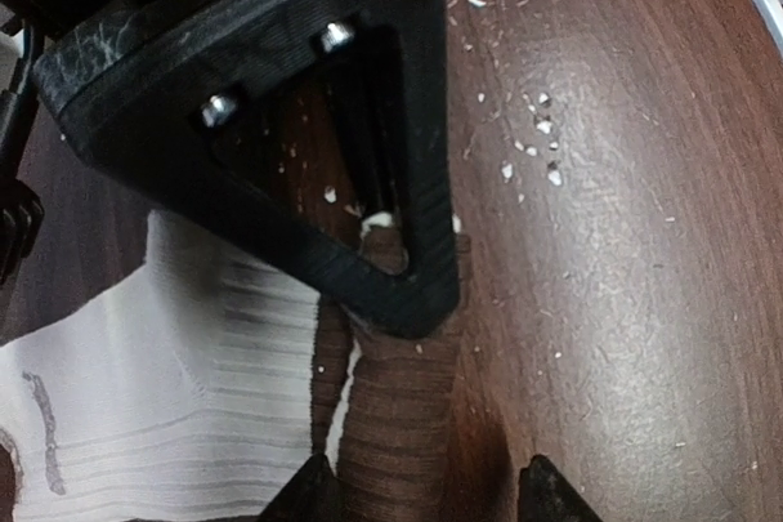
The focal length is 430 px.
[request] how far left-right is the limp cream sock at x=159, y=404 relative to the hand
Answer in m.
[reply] left 0.083 meters
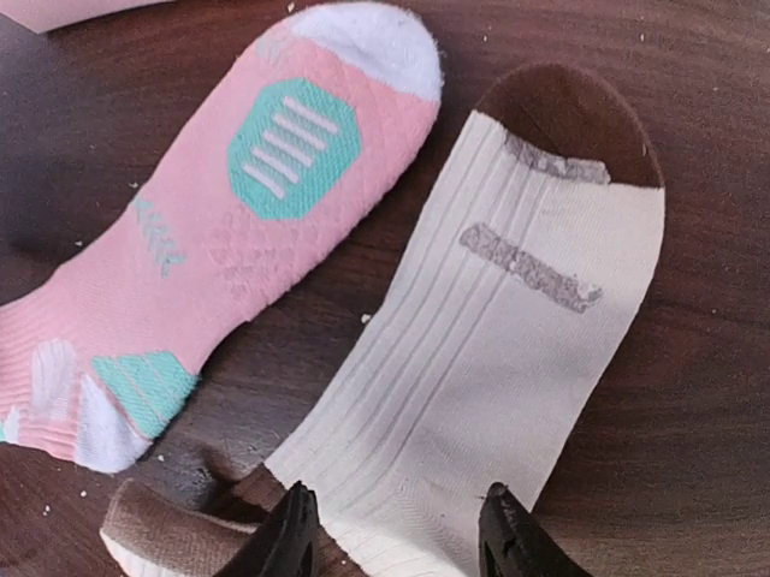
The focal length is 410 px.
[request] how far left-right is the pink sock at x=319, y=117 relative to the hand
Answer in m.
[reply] left 0.026 meters
